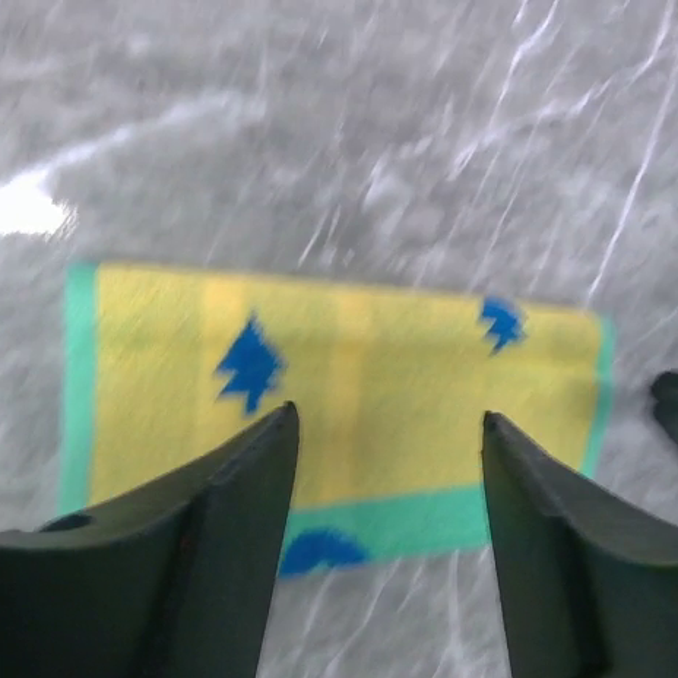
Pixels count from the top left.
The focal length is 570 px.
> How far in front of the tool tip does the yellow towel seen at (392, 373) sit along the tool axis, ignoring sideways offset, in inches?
around 3.0 inches
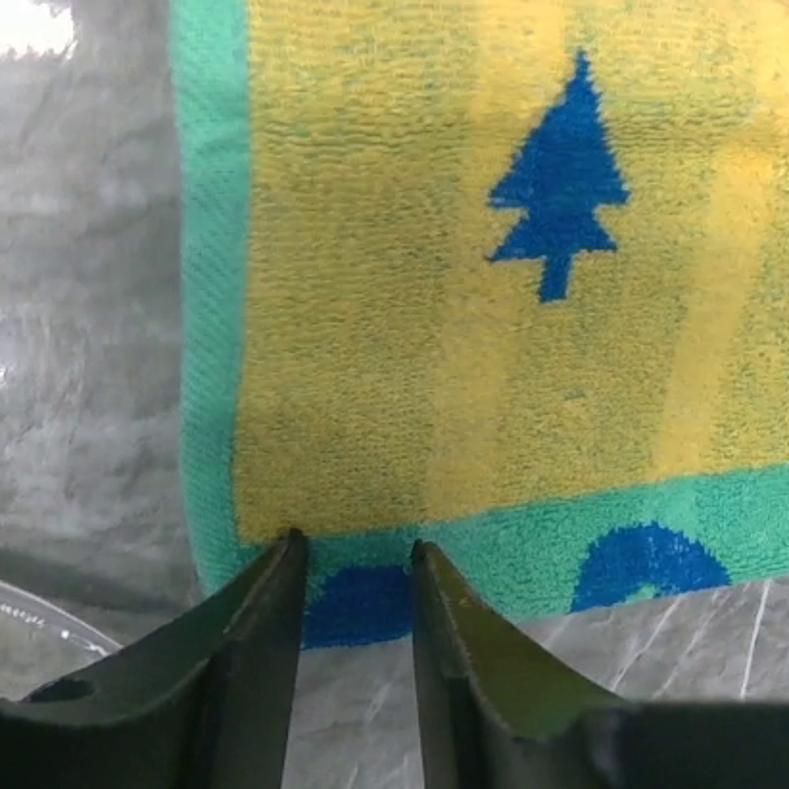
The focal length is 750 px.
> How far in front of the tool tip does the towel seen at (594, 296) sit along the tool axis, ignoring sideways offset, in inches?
around 1.3 inches
